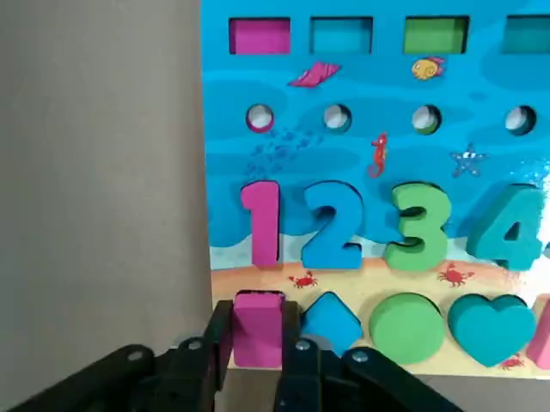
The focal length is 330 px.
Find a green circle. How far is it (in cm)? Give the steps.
Location: (406, 324)
Edge pixels: (369, 328), (443, 328)
Size in the image = 443 - 369 = 74 px
Real size ≈ 3.4 cm
Distance = focal length × real size / size in the image = 330 × 3.4 / 74 = 15.2 cm
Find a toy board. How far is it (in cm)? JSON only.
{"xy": [376, 133], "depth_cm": 14.1}
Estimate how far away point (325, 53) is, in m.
0.135
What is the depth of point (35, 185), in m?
0.161
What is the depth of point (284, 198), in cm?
14.9
